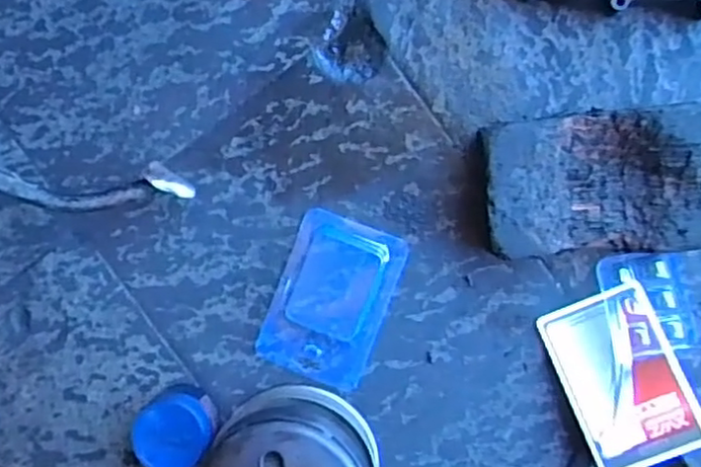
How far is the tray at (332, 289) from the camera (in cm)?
56.2
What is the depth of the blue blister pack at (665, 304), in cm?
54.6
